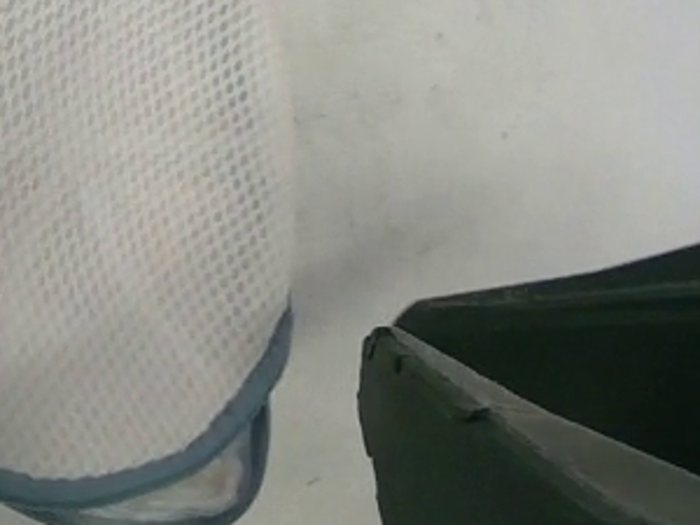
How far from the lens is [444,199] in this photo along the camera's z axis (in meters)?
0.413

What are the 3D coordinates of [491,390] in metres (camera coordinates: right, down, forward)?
(0.015, 0.014, 0.121)

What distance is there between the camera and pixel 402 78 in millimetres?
388

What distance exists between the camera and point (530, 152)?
18.32 inches

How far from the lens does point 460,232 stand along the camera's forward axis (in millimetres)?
422

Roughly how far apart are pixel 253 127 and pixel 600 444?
0.171 metres

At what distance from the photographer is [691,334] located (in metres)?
0.221

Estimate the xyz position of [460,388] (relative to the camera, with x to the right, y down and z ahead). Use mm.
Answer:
(12, 14, 120)

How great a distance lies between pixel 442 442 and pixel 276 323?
0.156 metres

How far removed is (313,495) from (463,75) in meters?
0.176

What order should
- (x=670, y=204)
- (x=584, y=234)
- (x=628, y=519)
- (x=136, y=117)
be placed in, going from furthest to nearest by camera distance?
(x=670, y=204) > (x=584, y=234) > (x=136, y=117) > (x=628, y=519)

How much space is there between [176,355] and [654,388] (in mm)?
102

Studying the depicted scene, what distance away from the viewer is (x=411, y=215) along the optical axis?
39.5 cm

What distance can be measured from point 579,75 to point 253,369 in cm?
29.2

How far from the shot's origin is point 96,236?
0.212 metres

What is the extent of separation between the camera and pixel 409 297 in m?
0.396

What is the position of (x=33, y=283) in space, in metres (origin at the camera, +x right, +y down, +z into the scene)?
(-0.064, 0.005, 0.200)

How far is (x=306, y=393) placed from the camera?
0.349 m

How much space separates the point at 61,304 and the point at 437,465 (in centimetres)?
11.1

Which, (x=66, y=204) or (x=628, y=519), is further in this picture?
(x=66, y=204)

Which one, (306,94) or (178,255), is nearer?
(178,255)

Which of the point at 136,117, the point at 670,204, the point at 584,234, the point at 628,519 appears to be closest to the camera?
the point at 628,519

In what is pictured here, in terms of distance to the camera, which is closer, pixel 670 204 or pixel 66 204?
pixel 66 204
